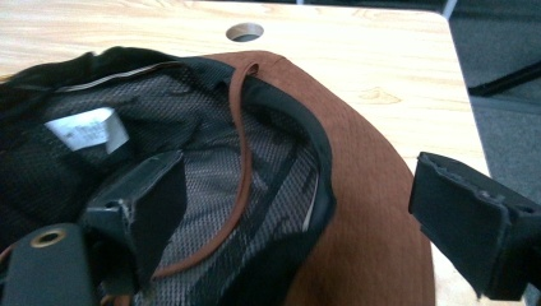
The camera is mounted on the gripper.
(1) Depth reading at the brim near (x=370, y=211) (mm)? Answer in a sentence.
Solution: The camera depth at the brim near (x=370, y=211) is 171 millimetres.
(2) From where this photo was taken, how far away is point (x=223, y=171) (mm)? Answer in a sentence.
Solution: Judging by eye, point (x=223, y=171) is 214 millimetres from the camera.
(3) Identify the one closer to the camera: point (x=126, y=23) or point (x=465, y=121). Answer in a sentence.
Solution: Measured from the camera, the closer of point (x=126, y=23) and point (x=465, y=121) is point (x=465, y=121).
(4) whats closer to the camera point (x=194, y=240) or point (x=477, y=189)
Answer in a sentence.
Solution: In the depth comparison of point (x=194, y=240) and point (x=477, y=189), the closer one is point (x=477, y=189).
